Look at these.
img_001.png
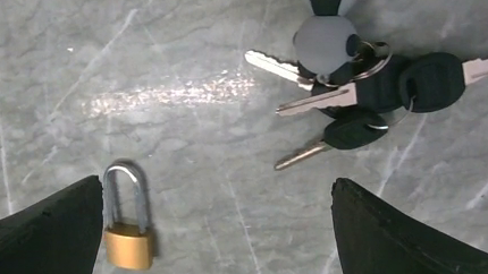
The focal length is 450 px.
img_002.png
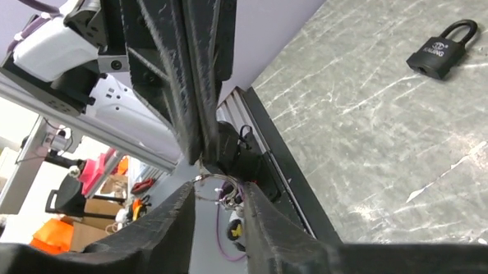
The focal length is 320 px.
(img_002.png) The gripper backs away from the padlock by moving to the left.
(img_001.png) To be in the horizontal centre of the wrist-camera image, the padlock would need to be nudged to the right.
